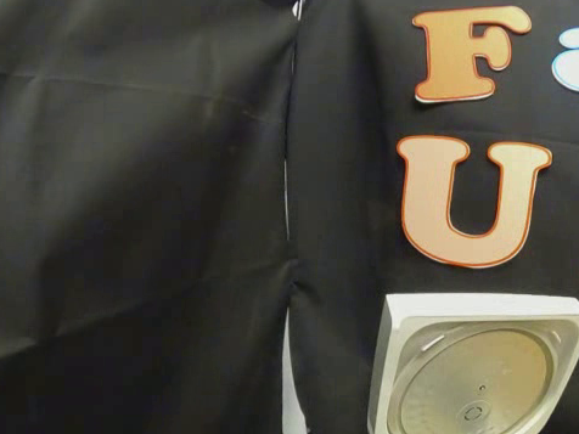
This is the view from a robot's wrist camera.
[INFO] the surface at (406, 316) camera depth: 0.285 m
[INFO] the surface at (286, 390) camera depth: 0.948 m
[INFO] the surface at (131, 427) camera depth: 0.536 m
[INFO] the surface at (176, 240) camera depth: 0.672 m
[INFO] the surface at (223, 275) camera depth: 0.763 m
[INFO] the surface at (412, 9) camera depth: 0.795 m
